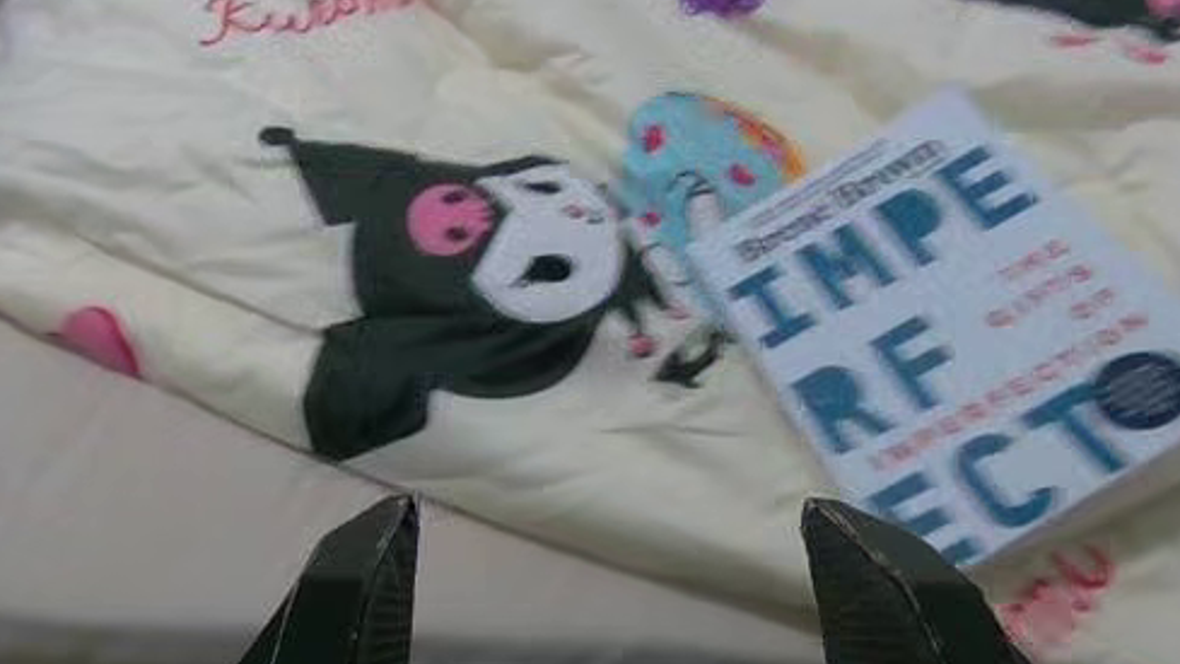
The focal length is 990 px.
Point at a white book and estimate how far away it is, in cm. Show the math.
Pixel: (976, 327)
Edges: (817, 449), (1115, 243)
Size in pixels = √((1115 − 817)² + (449 − 243)²) = 362 px
True size ≈ 14.4 cm
Depth = focal length × true size / size in pixels = 990 × 14.4 / 362 = 39.4 cm
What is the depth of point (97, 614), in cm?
43.9
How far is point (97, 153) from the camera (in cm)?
51.3
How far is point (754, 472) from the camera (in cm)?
39.6
